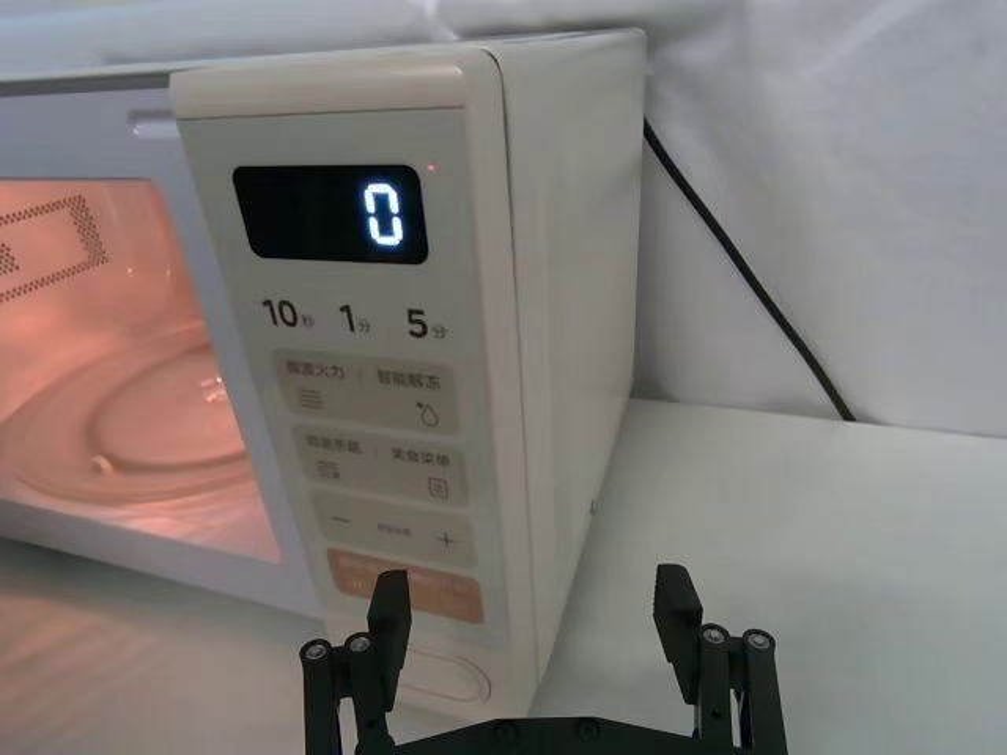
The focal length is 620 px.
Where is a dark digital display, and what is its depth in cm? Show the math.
Position in the image: (337, 213)
Edge pixels: (330, 167), (330, 260)
Size in the image = 260 - 167 = 93 px
True size ≈ 2.3 cm
Distance from the camera = focal length × true size / size in the image = 620 × 2.3 / 93 = 15.3 cm
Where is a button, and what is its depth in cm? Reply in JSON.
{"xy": [375, 526], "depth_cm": 20.7}
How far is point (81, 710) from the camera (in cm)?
28.1
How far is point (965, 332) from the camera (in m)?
0.388
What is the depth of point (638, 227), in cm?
40.8
